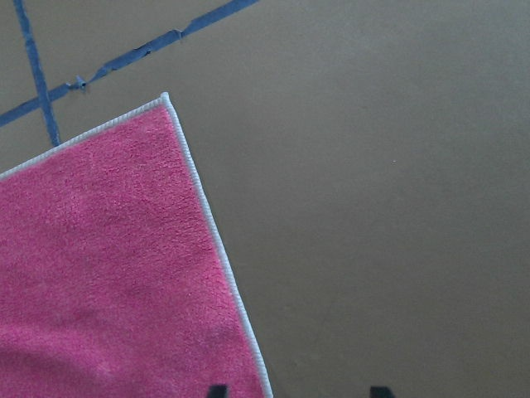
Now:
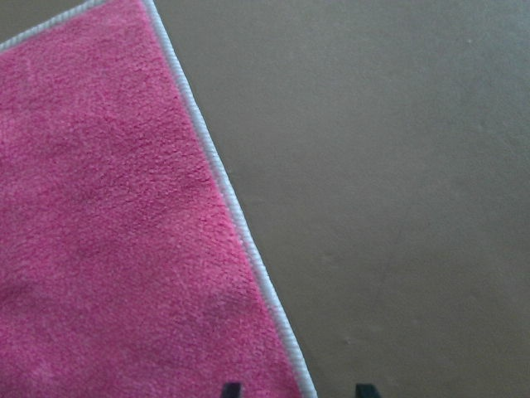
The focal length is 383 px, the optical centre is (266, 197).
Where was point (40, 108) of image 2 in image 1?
[99, 189]
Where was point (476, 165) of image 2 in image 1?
[390, 252]
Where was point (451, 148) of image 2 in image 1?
[374, 239]
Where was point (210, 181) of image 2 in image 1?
[212, 250]
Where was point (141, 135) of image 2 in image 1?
[166, 214]
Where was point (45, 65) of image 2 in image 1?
[102, 158]
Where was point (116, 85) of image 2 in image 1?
[150, 177]
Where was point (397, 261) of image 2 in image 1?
[332, 314]
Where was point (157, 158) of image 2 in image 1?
[177, 232]
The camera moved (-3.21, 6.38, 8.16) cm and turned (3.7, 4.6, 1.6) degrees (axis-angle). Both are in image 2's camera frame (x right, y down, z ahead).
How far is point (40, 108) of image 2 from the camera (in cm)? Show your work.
Match in image 1: (99, 189)
Lens distortion: small
Without the rotation = (99, 189) rotated by (-3.7, -4.6, -1.6) degrees = (61, 219)
Disparity in y = 219 − 108 = 111 px
Pixels from centre = 219 − 197 = 22 px
Depth = (focal length × move down − pixels from centre × move ahead) ÷ disparity = (383 × 6.38 − 22 × 8.16) ÷ 111 = (2443.54 − 179.52) ÷ 111 = 2264.02 ÷ 111 = 20.4 cm
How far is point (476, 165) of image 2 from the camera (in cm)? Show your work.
Match in image 1: (390, 252)
Lens distortion: small
Without the rotation = (390, 252) rotated by (-3.7, -4.6, -1.6) degrees = (360, 273)
Disparity in x = 360 − 476 = -116 px
Pixels from centre = 360 − 266 = 94 px
Depth = (focal length × move right − pixels from centre × move ahead) ÷ disparity = (383 × (-3.21) − 94 × 8.16) ÷ (-116) = (-1229.43 − 767.04) ÷ (-116) = -1996.47 ÷ (-116) = 17.2 cm
